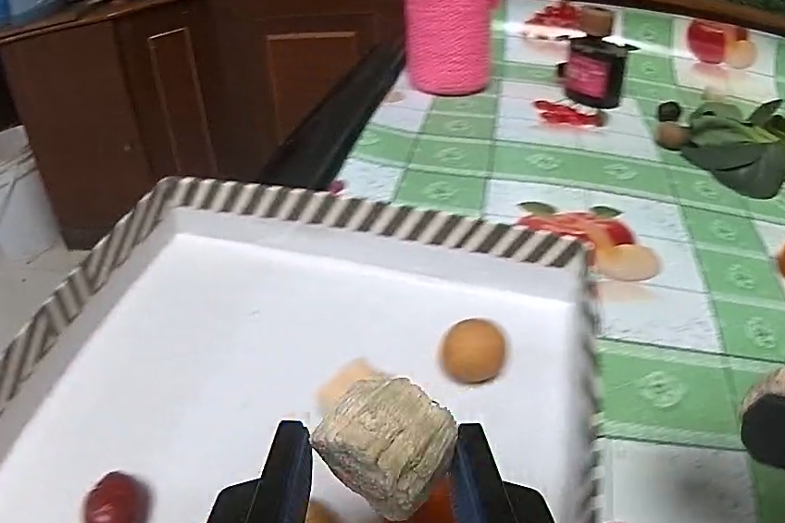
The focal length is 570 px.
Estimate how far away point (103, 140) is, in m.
1.353
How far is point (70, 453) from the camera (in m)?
0.202
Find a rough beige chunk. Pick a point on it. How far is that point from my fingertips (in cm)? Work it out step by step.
Where the fingertips would meet: pixel (376, 454), depth ≈ 13.1 cm
Rough beige chunk: pixel (385, 447), depth ≈ 10.4 cm
Forward = object depth − fingertip depth = 10.4 − 13.1 = -2.7 cm
Right of the fingertips ≈ 0.2 cm
Down from the fingertips ≈ -0.8 cm
Straight-line distance = √(forward² + right² + down²) = √((-2.7)² + 0.2² + (-0.8)²) = 2.8 cm
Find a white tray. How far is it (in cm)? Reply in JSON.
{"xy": [237, 313], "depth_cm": 26.5}
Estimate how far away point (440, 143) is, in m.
0.423
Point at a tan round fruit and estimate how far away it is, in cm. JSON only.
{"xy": [473, 352], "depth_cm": 22.4}
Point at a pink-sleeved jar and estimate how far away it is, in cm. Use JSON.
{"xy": [445, 7], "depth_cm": 43.2}
